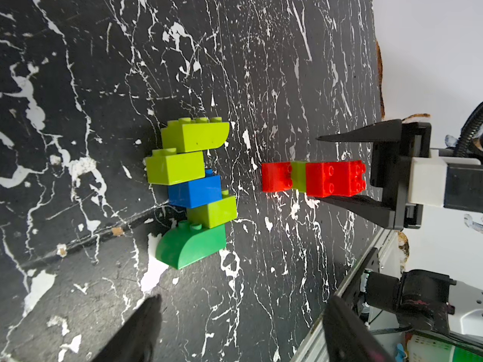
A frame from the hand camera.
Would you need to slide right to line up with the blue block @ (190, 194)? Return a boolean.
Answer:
false
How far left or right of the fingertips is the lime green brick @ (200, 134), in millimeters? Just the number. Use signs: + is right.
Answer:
-33
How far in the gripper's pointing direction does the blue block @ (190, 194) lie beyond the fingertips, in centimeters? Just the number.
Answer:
9
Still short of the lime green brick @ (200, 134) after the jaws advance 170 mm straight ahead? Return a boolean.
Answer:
false
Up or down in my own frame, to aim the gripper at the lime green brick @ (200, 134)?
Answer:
up
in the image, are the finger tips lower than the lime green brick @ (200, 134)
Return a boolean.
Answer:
true
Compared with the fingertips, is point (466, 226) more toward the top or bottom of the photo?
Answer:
top
